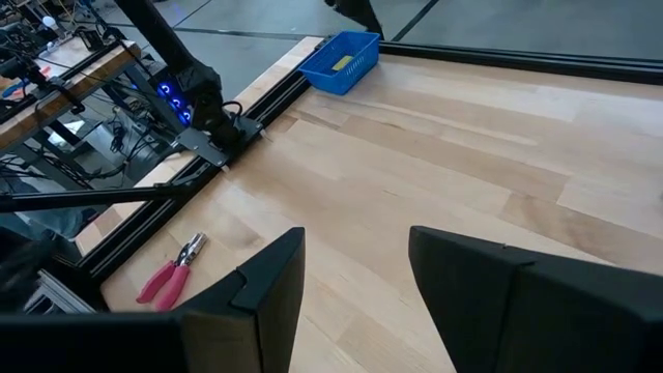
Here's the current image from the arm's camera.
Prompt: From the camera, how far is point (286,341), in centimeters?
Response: 8.0 centimeters or so.

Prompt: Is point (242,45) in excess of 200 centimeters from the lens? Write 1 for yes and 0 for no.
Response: 1

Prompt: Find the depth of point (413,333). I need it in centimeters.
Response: 36.5 centimeters, roughly.

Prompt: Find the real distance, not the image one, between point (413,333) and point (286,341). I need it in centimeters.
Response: approx 32.7 centimeters

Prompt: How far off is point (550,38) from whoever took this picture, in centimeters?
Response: It's roughly 196.6 centimeters from the lens.

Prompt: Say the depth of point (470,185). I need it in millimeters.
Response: 459 millimeters.

